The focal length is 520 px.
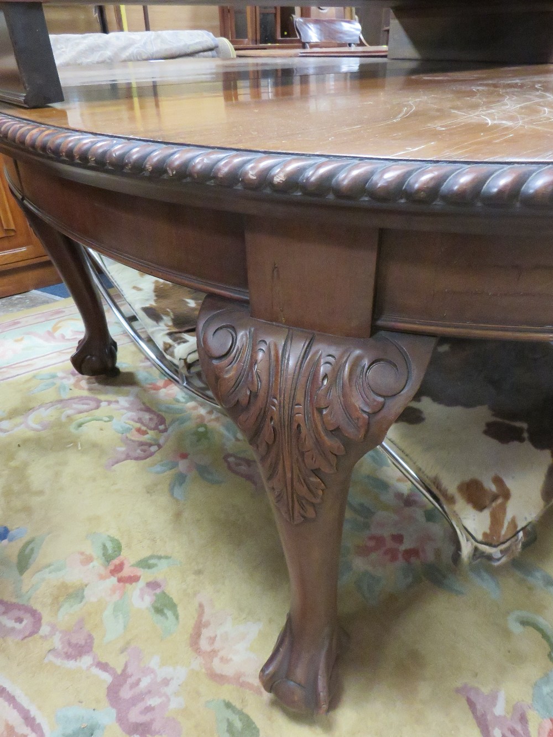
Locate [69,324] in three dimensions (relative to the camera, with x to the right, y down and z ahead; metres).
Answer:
(-0.55, -0.12, 1.36)

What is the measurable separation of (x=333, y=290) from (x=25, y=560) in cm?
61

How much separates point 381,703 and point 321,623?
135 millimetres

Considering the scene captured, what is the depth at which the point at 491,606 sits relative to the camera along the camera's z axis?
61 cm

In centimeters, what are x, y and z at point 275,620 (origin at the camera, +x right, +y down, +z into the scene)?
(0, 29, 60)

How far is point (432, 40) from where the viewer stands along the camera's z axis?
0.93 metres

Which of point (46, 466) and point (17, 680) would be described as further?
point (46, 466)

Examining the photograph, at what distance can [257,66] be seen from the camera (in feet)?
3.05

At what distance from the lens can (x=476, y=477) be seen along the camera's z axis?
450 mm

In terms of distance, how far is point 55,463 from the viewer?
33.8 inches

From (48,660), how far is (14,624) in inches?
2.8

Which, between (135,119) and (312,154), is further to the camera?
(135,119)

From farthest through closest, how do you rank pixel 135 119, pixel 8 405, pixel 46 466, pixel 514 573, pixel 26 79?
pixel 8 405, pixel 46 466, pixel 514 573, pixel 26 79, pixel 135 119

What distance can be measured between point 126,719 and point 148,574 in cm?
17

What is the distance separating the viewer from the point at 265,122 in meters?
0.36

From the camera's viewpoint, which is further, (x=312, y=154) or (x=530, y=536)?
(x=530, y=536)

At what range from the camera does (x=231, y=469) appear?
2.75 ft

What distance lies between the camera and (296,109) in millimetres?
412

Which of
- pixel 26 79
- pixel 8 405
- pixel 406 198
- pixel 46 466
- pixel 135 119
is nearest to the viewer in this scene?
pixel 406 198

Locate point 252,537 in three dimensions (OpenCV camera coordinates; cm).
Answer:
(-3, 23, 71)

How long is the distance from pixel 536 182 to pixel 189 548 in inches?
24.4

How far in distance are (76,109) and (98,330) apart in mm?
604

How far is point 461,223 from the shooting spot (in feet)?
0.79
